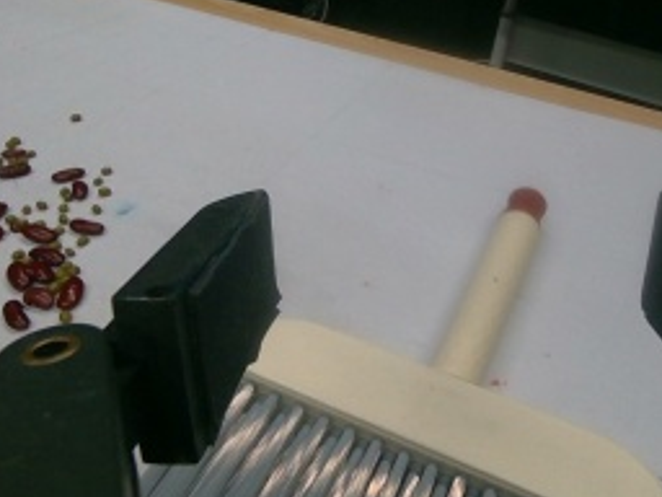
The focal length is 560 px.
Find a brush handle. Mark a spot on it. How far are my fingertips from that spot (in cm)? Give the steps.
Where the fingertips would meet: at (460, 242), depth ≈ 11.2 cm
Brush handle: at (471, 340), depth ≈ 24.4 cm
Forward = object depth − fingertip depth = 24.4 − 11.2 = 13.2 cm
Right of the fingertips ≈ 1.6 cm
Down from the fingertips ≈ 5.0 cm
Total distance = √(forward² + right² + down²) = √(13.2² + 1.6² + 5.0²) = 14.2 cm
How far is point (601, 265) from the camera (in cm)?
30.3
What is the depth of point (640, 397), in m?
0.235
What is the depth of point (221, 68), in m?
0.431
